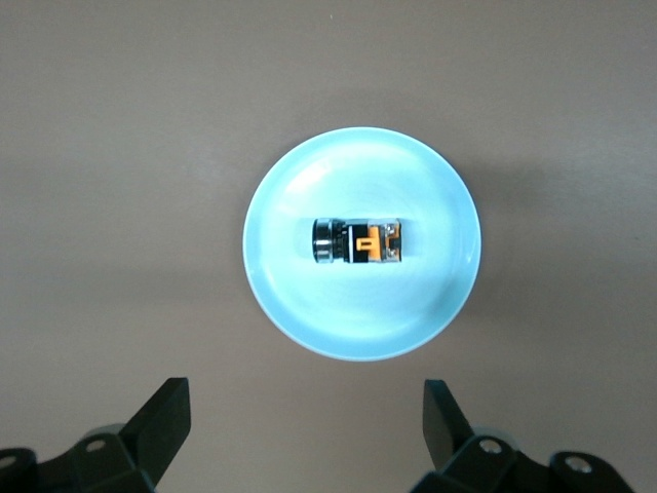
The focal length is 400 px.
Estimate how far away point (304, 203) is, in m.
0.32
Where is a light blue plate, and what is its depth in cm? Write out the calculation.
Pixel: (359, 312)
Endpoints: (243, 243), (479, 243)
Size in the image = 479 - 243 = 236 px
Real size ~ 18.5 cm
Depth = focal length * real size / size in the image = 400 * 18.5 / 236 = 31.4 cm
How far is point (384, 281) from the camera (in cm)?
32.8
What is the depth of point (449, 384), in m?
0.35
